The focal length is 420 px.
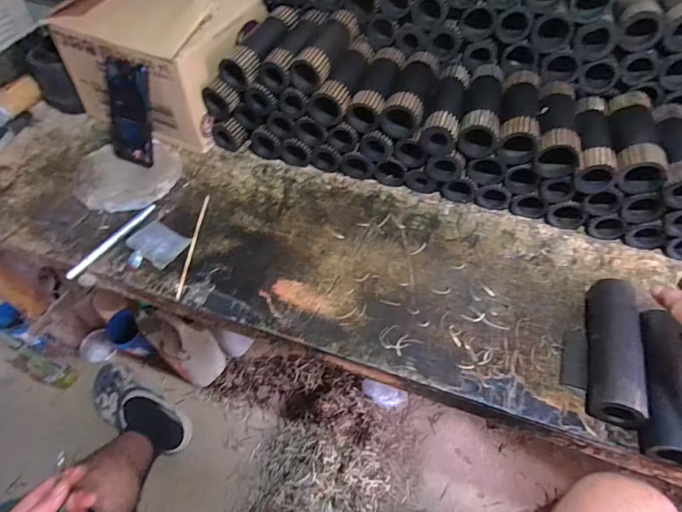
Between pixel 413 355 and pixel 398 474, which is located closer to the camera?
pixel 413 355

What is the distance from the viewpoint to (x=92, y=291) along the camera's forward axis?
997 mm

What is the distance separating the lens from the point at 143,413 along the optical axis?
90.6 cm

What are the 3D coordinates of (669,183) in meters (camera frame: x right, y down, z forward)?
(0.439, -0.098, 0.580)

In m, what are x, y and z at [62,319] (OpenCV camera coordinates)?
(-0.665, 0.151, 0.981)

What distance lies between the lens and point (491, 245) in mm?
653

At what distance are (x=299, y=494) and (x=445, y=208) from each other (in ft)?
2.056

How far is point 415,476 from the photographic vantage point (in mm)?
916

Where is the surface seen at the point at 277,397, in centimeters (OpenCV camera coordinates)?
(-15.6, 34.1, 101.2)

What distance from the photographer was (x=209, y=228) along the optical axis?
0.649 metres

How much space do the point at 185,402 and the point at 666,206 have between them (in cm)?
100.2

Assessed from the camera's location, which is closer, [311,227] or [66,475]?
[66,475]

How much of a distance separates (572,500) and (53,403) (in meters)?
1.103

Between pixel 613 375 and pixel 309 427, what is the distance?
637 mm

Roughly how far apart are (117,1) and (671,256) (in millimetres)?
945

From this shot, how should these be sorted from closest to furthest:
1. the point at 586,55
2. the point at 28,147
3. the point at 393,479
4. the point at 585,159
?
the point at 585,159 → the point at 586,55 → the point at 28,147 → the point at 393,479

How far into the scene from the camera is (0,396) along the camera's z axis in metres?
1.023

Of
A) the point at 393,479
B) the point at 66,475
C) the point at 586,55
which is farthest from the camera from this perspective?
the point at 393,479

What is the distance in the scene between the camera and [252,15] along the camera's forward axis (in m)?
0.713

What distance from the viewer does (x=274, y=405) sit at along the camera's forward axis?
1.002m

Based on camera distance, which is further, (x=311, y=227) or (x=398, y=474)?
(x=398, y=474)

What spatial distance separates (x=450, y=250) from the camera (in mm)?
645

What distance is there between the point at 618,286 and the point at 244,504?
807 mm
